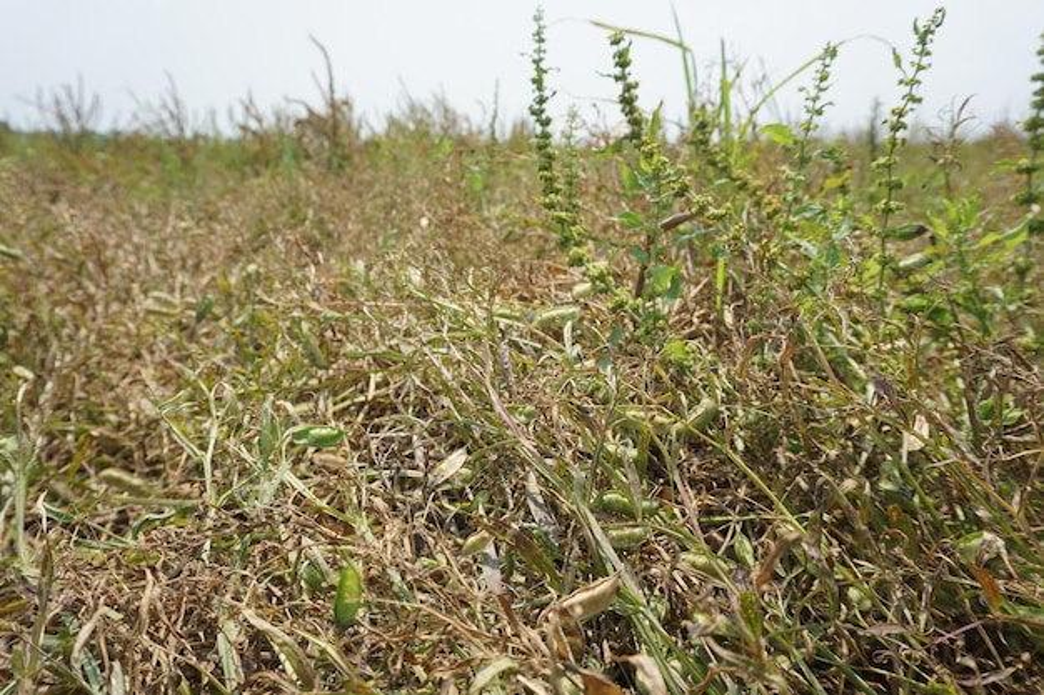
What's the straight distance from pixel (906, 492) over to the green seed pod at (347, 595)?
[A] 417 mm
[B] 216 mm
[A]
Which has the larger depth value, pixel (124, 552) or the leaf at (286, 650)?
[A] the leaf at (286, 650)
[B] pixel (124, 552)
[B]
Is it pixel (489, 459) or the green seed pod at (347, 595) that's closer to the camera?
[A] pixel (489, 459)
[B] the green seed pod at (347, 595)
[B]
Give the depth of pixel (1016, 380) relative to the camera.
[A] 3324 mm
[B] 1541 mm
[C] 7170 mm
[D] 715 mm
[D]
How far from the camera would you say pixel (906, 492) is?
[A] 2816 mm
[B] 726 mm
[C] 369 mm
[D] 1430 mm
[B]
